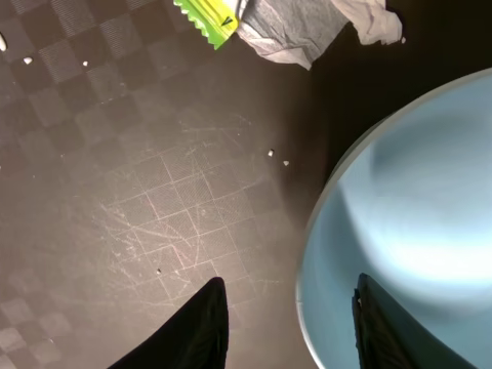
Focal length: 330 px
Estimate the left/right move needed to align the gripper with the light-blue bowl near [464, 211]. [cm] Roughly is fine.
=> 8 right
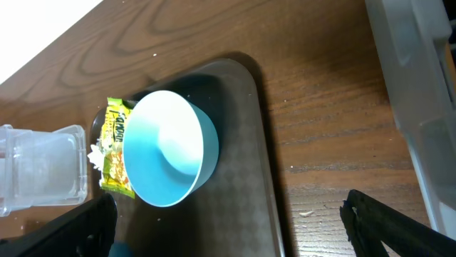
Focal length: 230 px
Estimate the left/right move needed to align the gripper with the light-blue bowl near [169, 136]. [cm] Roughly is fine.
=> 7 left
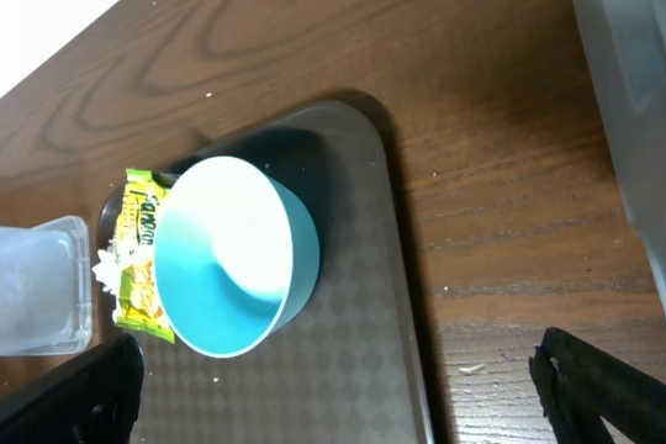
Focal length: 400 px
Estimate the left/right move needed to align the gripper with the light-blue bowl near [234, 238]. [cm] Roughly is fine.
=> 7 left
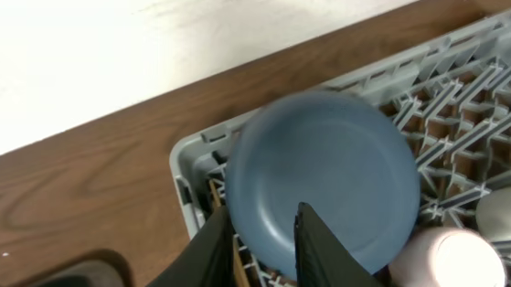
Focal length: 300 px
Estimate the left/right move needed to align the gripper with the white cup near [448, 259]. [cm] Roughly is fine.
=> 16 right
